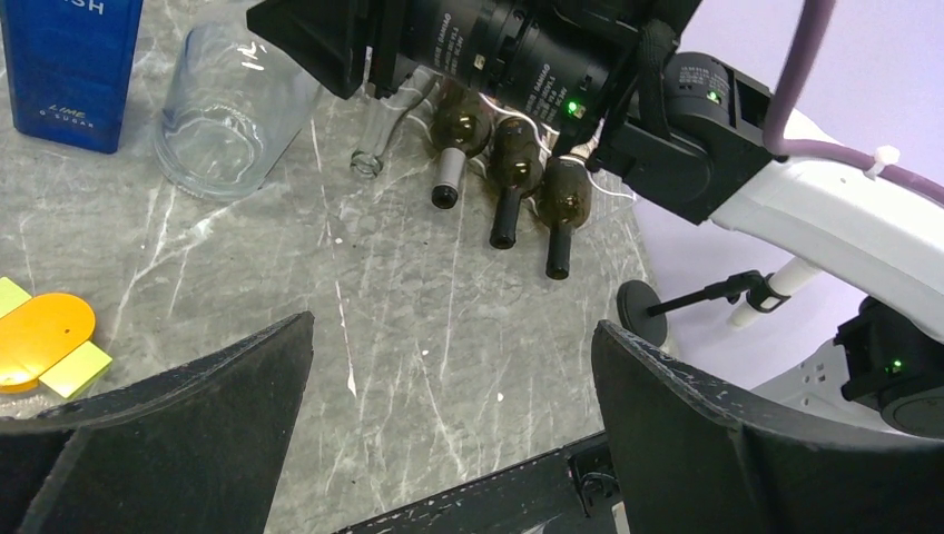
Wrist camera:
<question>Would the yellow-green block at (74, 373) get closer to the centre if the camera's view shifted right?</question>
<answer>no</answer>
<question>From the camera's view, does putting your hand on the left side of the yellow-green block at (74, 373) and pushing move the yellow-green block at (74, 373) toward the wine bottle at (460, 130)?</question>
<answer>yes</answer>
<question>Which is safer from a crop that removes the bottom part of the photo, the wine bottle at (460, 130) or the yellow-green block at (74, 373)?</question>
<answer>the wine bottle</answer>
